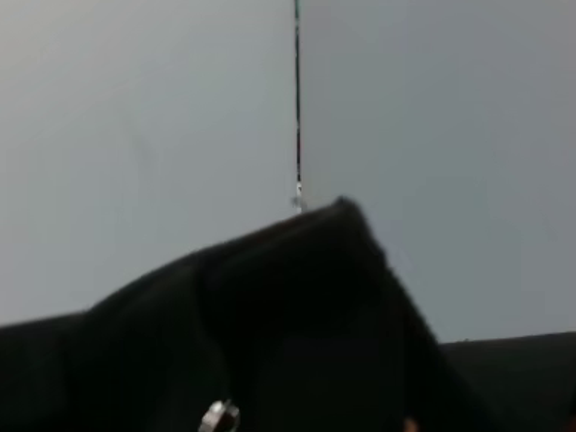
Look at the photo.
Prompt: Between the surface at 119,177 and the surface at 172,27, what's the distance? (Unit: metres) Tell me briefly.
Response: Just about 0.164 m.

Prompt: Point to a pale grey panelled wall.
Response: 462,86

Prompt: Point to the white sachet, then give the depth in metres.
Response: I can't find the white sachet in this picture.

